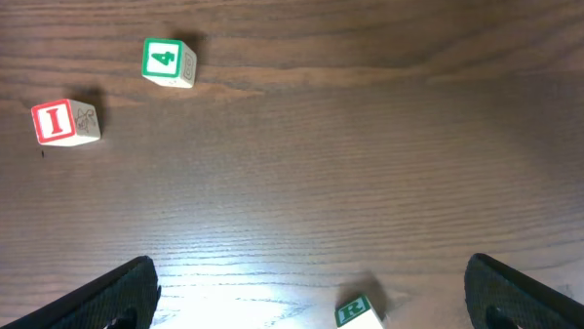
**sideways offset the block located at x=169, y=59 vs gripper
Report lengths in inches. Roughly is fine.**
left: 4

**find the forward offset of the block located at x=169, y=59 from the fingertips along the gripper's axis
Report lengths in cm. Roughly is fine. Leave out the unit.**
18

